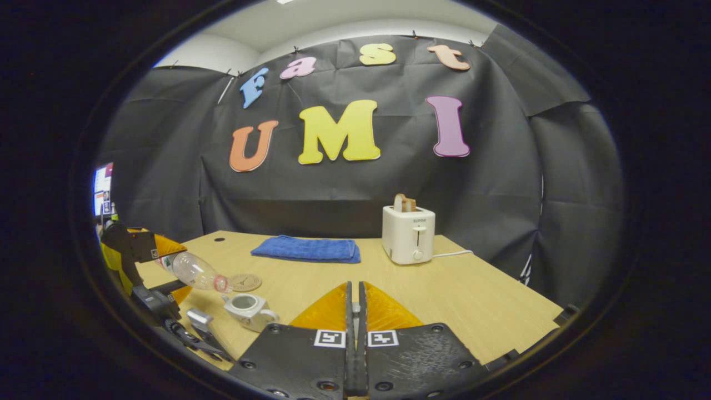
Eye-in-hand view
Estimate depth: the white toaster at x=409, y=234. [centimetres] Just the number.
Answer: 45.5
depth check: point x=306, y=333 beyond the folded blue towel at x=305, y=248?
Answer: No
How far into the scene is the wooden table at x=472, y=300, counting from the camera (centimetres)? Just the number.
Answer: 25.6
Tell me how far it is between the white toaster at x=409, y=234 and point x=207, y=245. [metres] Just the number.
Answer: 0.773
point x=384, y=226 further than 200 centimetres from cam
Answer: No
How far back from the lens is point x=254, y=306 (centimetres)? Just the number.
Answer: 18.8
